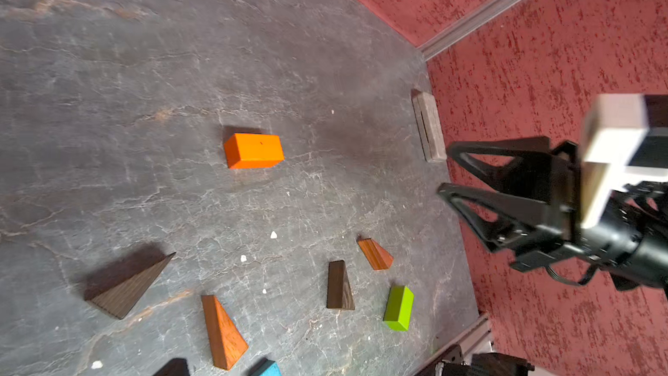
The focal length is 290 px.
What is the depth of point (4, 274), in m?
0.20
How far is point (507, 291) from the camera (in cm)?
74.3
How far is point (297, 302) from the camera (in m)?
0.36
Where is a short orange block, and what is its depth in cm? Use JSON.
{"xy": [252, 151], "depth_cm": 32.3}
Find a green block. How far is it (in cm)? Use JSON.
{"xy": [399, 304], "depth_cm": 46.9}
